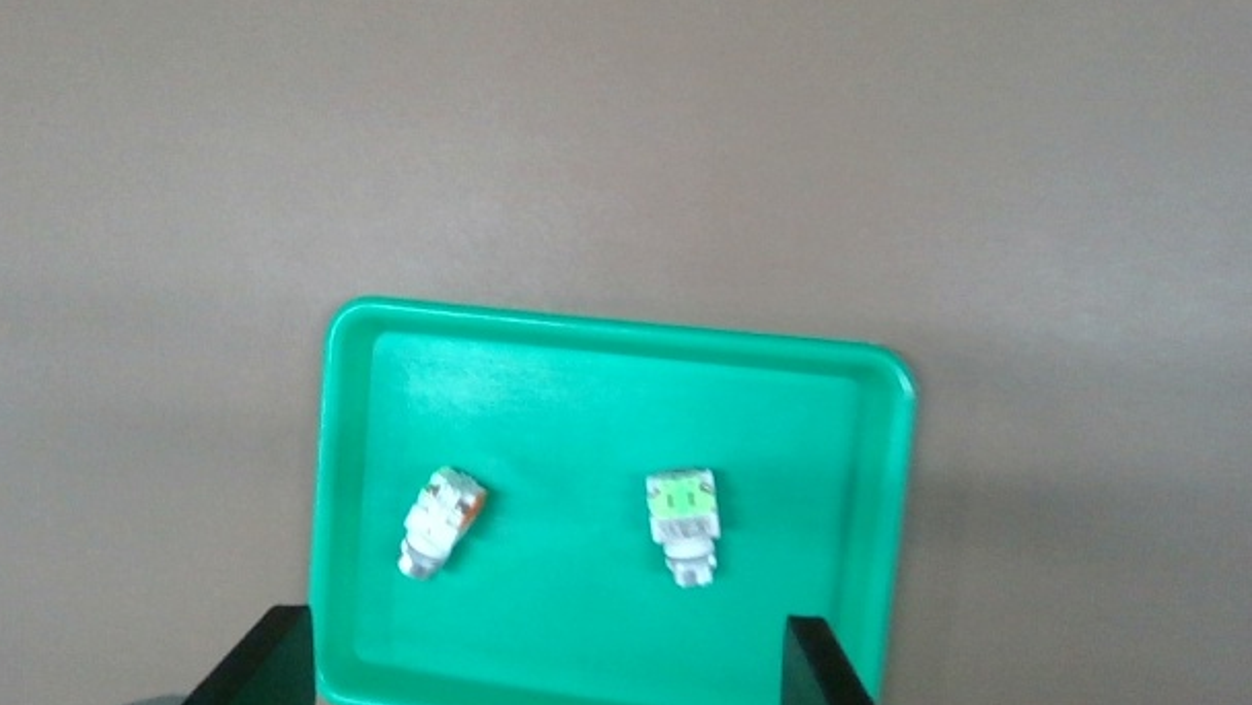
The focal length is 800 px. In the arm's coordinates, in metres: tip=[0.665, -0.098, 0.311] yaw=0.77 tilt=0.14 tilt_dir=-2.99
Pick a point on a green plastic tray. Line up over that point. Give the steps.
Green plastic tray: at (554, 629)
Where the gripper would land: (644, 461)
Error right in the picture ≈ -0.057 m
Error up in the picture ≈ -0.105 m
Picture right, in the arm's axes = (cos(yaw), sin(yaw)) = (cos(0.77), sin(0.77)) = (0.718, 0.696)
Picture up, in the arm's axes = (-sin(yaw), cos(yaw)) = (-0.696, 0.718)
Move = error right · picture right + error up · picture up = -0.057 · (0.718, 0.696) + (-0.105) · (-0.696, 0.718) = (0.032, -0.115) m
Target = tip + move = (0.665, -0.098) + (0.032, -0.115) = (0.697, -0.213) m
Length of the move = √(0.032² + (-0.115)²) = 0.119 m
Already lined up (within 0.02 m)? 0.119 ≥ 0.02, so no
